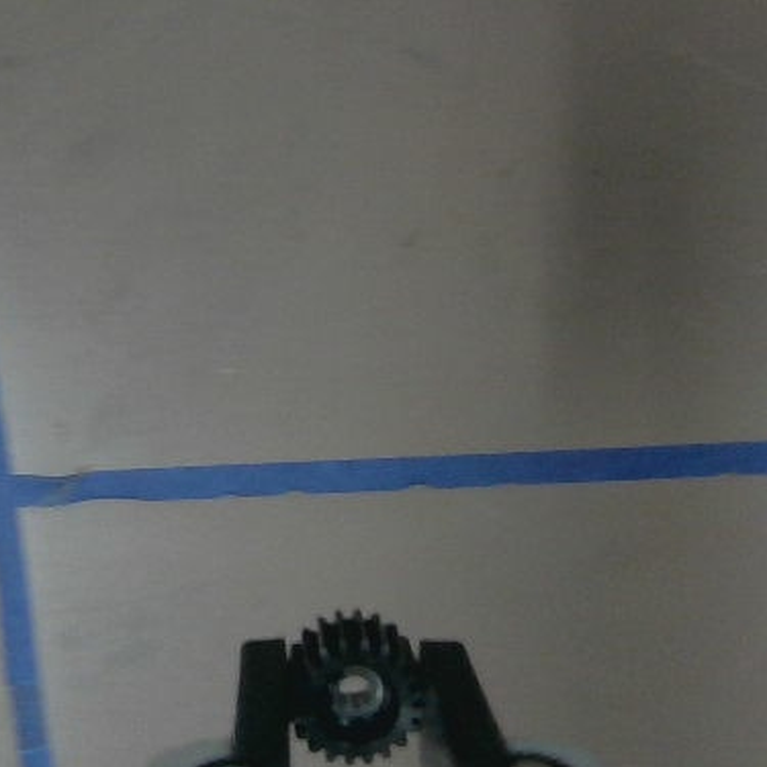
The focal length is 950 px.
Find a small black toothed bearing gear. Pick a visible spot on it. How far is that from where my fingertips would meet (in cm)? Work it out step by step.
Where the fingertips would meet: at (352, 700), depth ≈ 16.0 cm
Small black toothed bearing gear: at (356, 690), depth ≈ 14.2 cm
Ahead = object depth − fingertip depth = 14.2 − 16.0 = -1.8 cm
Right of the fingertips ≈ -0.1 cm
Down from the fingertips ≈ -0.8 cm
Distance = √(ahead² + right² + down²) = √((-1.8)² + (-0.1)² + (-0.8)²) = 2.0 cm
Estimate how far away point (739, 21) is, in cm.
24.5
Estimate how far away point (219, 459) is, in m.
0.276
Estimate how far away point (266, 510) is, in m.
0.279
